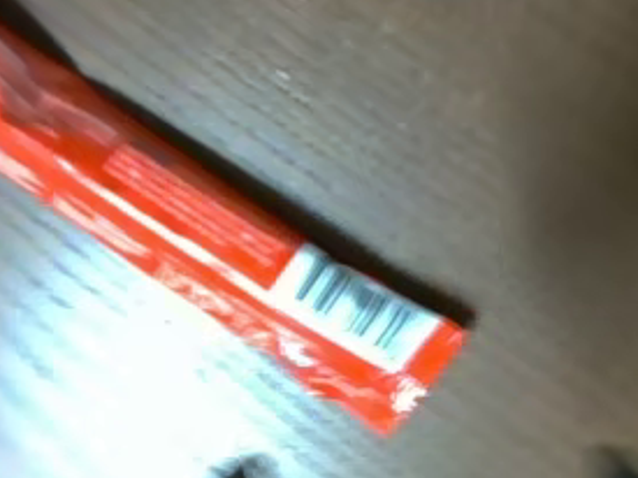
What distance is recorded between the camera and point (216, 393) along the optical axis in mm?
179

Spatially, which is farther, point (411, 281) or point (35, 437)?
point (35, 437)

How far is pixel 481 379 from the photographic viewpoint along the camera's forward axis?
16.6 cm

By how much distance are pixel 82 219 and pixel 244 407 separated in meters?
0.055

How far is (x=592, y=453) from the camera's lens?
16.3cm

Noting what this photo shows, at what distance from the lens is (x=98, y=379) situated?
0.185 m

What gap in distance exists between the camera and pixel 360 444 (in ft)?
0.571

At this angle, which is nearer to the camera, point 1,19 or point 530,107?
point 530,107

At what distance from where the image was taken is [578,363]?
0.527 feet

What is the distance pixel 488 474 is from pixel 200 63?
0.367ft

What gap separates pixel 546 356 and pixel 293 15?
0.092m

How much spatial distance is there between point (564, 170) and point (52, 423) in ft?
0.439

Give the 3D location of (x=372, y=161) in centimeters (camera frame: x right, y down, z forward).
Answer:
(1.2, -1.7, 16.3)

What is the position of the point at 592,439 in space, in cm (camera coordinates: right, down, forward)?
(6.2, 4.5, 16.3)

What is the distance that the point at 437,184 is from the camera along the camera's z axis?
161 mm

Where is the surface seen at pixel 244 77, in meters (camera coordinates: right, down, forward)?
(-0.015, -0.035, 0.166)

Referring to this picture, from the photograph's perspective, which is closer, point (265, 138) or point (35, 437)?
point (265, 138)

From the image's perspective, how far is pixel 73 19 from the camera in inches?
6.75

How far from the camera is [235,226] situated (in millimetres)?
160

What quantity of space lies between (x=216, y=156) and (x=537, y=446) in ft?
0.317

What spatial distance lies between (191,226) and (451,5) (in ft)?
0.232
